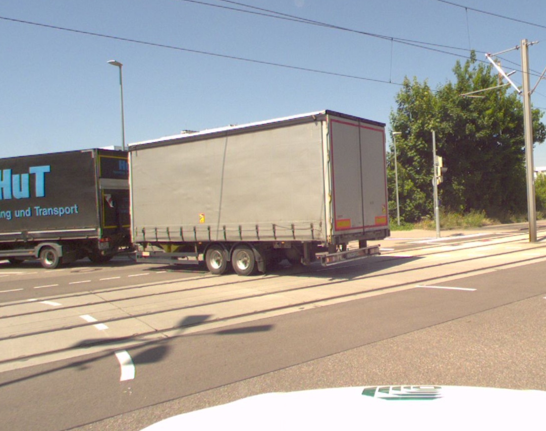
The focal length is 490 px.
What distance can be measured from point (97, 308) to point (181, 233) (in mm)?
4440

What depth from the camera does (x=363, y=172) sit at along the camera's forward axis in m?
11.2

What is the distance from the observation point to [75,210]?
17703 mm

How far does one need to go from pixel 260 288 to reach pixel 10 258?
12483mm

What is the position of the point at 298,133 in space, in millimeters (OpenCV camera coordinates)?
(653, -1857, 11347)

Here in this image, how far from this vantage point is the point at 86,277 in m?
15.1

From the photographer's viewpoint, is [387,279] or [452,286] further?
[387,279]

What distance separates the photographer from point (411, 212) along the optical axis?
89.9 ft

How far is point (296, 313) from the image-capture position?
307 inches

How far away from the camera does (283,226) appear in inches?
461

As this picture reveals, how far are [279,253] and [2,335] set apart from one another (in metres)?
6.02

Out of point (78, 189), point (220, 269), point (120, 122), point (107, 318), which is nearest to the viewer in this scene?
point (107, 318)

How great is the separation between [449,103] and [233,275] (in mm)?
19765

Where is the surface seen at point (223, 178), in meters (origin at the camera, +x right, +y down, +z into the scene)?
(-1.11, -0.94, 13.15)

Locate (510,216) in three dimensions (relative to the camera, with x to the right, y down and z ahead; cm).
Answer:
(1603, 12, 3044)

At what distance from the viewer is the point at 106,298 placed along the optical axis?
11118 mm

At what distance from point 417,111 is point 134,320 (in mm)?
22118

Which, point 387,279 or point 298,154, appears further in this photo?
point 298,154

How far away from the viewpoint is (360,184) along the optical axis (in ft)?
36.4

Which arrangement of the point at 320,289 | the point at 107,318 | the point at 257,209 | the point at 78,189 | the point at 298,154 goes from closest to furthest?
the point at 107,318
the point at 320,289
the point at 298,154
the point at 257,209
the point at 78,189

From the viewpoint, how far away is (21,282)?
49.4ft

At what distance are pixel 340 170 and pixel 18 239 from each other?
12.7 metres

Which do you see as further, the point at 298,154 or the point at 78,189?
the point at 78,189
